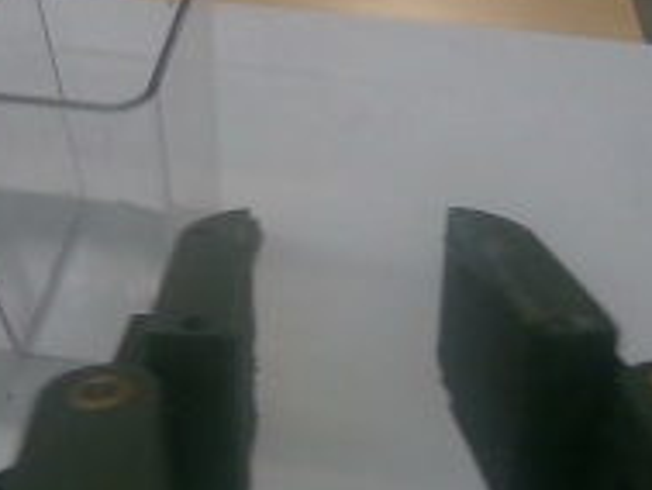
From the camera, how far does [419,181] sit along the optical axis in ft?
0.803

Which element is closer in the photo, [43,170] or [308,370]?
[43,170]

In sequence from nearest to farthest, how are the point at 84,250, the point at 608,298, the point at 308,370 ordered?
the point at 84,250 → the point at 308,370 → the point at 608,298

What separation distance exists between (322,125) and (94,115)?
0.131 metres

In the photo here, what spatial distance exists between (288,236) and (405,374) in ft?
0.186

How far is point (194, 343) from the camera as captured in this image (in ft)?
0.256

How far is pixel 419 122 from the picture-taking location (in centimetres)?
26.4

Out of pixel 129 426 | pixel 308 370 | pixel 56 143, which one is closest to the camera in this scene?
pixel 129 426

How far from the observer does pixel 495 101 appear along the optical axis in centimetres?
27.4

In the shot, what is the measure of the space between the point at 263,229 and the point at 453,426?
81mm

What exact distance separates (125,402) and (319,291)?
142 millimetres

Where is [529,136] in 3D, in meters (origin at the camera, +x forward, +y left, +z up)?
(0.263, -0.070, 0.037)

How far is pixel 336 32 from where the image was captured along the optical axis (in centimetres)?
29.7

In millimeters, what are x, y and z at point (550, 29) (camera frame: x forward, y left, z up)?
(342, -99, 95)

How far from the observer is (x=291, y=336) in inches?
7.92

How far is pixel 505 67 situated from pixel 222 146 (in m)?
0.114

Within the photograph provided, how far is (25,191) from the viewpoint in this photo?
150mm

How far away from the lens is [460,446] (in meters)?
0.183

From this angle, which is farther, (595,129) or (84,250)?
(595,129)

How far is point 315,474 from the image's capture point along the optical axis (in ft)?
0.575

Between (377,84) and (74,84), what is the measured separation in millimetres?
109

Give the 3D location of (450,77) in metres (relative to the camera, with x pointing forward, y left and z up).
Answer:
(0.282, -0.045, 0.061)
